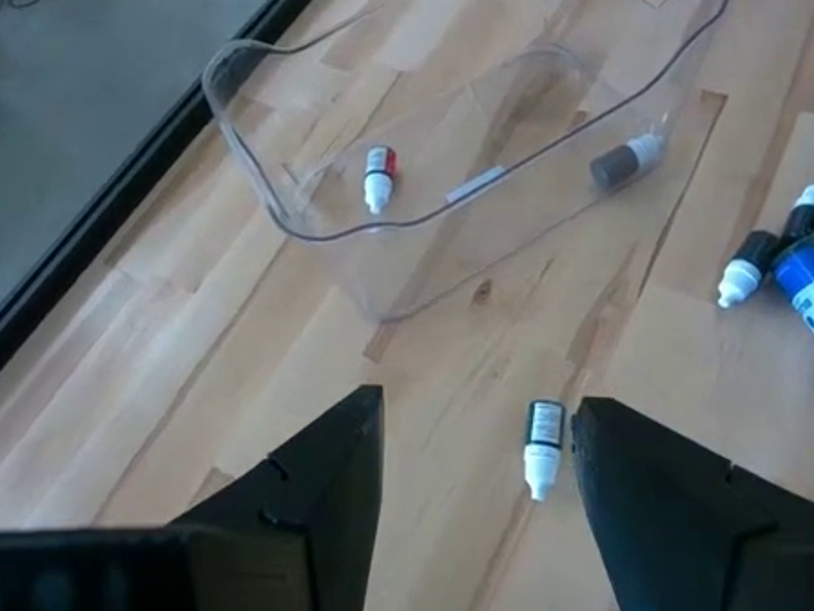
does the gripper need to shift right to line up with the small white-capped bottle @ (544, 414)
Answer:
yes
In the direction the gripper is pointing, how far off is the small white-capped bottle @ (544, 414)? A rough figure will do.
Answer:
Around 0.17 m forward.
